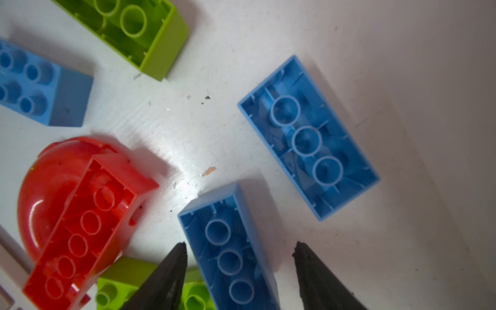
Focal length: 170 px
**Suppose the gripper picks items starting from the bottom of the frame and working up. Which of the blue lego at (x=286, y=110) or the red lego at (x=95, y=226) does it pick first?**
The red lego.

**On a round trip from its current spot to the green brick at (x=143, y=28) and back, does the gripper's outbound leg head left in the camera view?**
Yes.

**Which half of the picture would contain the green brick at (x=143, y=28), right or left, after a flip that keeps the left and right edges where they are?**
Left.

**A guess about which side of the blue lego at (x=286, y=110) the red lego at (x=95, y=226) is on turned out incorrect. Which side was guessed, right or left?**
Right.

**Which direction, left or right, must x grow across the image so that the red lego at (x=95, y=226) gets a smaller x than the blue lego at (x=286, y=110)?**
Right.

